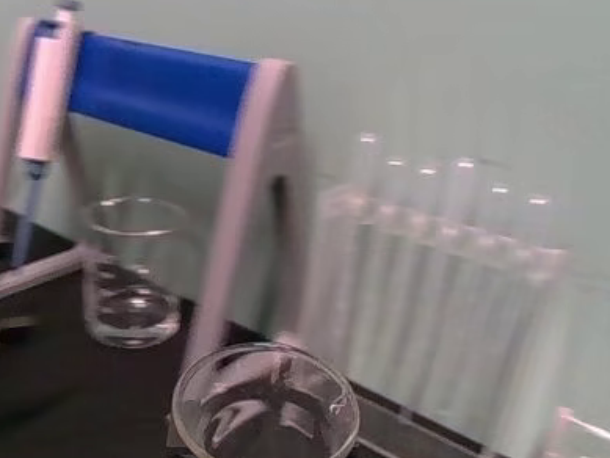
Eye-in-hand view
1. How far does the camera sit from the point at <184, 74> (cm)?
45.4
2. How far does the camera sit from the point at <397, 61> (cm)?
46.3
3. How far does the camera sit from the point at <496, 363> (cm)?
47.6
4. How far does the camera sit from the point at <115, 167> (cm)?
67.3
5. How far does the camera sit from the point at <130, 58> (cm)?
48.0
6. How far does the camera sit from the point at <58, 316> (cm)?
58.1
